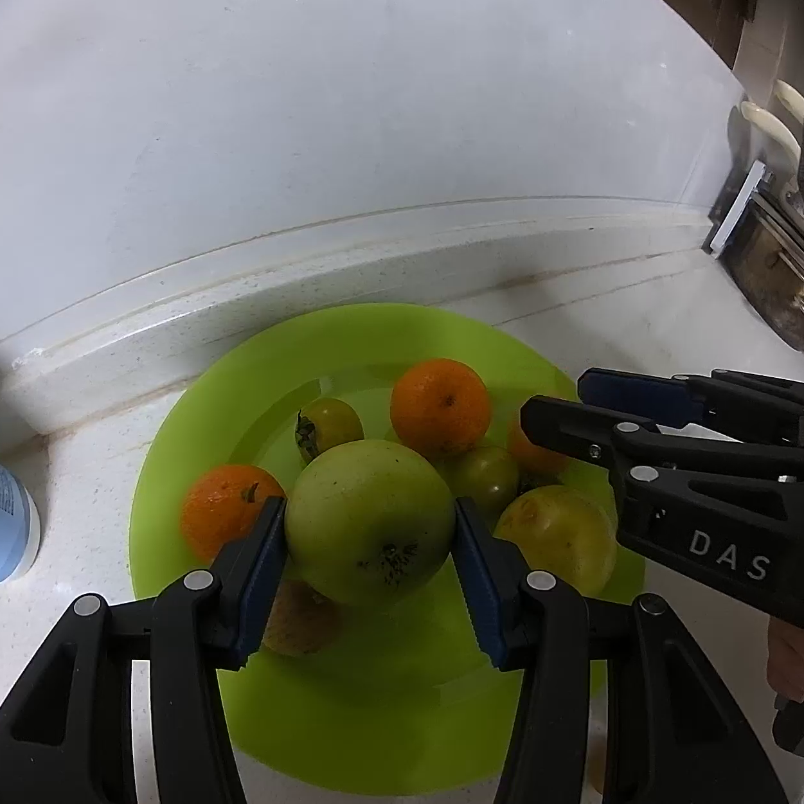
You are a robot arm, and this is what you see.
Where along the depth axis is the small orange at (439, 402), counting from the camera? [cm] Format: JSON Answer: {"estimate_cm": 15.2}
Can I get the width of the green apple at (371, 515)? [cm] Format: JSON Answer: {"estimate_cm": 4.4}
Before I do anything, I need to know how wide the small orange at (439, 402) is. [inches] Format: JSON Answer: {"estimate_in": 1.7}
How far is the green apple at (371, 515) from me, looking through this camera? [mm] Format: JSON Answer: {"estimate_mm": 91}
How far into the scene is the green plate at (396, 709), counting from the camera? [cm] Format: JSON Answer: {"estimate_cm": 11.4}
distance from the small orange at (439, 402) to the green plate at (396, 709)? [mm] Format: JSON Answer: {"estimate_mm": 121}
